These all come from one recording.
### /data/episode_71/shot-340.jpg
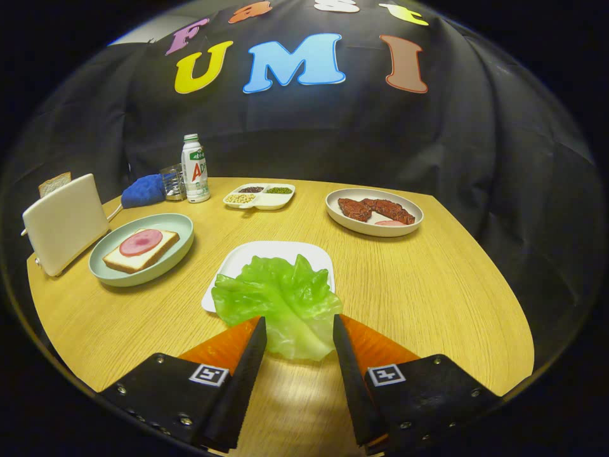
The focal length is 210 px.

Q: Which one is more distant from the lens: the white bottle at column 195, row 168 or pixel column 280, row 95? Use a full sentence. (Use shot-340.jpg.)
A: Between pixel column 280, row 95 and the white bottle at column 195, row 168, the one that lies farther from the camera is pixel column 280, row 95.
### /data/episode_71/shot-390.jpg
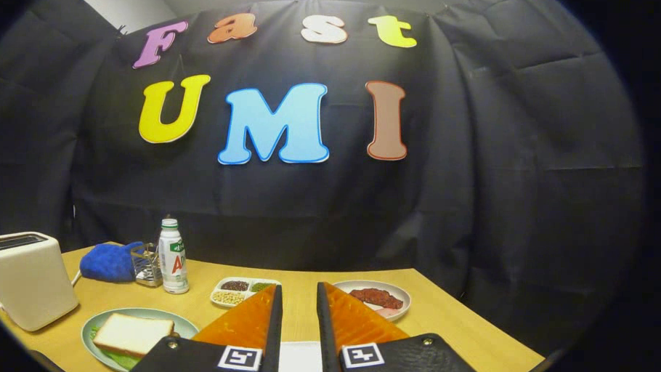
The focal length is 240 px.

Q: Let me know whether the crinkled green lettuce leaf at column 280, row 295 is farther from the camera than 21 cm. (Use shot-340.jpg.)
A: no
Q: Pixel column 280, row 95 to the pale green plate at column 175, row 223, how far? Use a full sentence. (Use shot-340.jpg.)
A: In the real scene, pixel column 280, row 95 and the pale green plate at column 175, row 223 are separated by 55.4 cm, point to point.
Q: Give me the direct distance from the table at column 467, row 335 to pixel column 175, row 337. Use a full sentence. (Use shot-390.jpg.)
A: The 3D distance between the table at column 467, row 335 and pixel column 175, row 337 comes to 47.6 cm.
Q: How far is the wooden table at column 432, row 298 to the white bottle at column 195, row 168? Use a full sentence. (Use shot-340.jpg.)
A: The 3D distance between the wooden table at column 432, row 298 and the white bottle at column 195, row 168 comes to 57.1 cm.
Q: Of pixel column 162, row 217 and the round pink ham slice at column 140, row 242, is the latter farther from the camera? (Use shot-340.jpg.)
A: no
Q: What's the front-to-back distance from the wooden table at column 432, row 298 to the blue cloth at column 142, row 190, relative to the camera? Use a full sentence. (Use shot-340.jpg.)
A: The blue cloth at column 142, row 190 is farther from the camera than the wooden table at column 432, row 298 by 26.8 cm.
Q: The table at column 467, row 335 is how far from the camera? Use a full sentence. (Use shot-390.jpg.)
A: The camera sees the table at column 467, row 335 at a depth of 29.9 cm.
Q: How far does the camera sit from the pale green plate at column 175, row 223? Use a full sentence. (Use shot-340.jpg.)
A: Relative to the camera, the pale green plate at column 175, row 223 sits at a depth of 34.5 cm.
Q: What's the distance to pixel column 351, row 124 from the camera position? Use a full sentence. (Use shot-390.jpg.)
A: The distance between the lens and pixel column 351, row 124 is 73.9 cm.
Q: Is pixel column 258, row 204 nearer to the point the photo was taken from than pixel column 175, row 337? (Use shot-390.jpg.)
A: no
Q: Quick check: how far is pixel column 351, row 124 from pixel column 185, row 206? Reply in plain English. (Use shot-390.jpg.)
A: Straight-line distance, pixel column 351, row 124 to pixel column 185, row 206: 63.1 cm.
